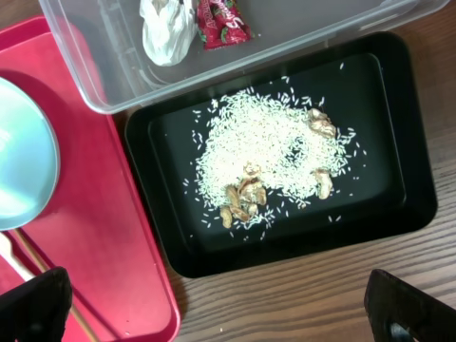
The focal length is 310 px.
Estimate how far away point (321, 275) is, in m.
0.35
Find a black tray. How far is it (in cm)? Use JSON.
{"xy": [367, 88], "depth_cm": 30.5}
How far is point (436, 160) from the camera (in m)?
0.31
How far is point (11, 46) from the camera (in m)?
0.34
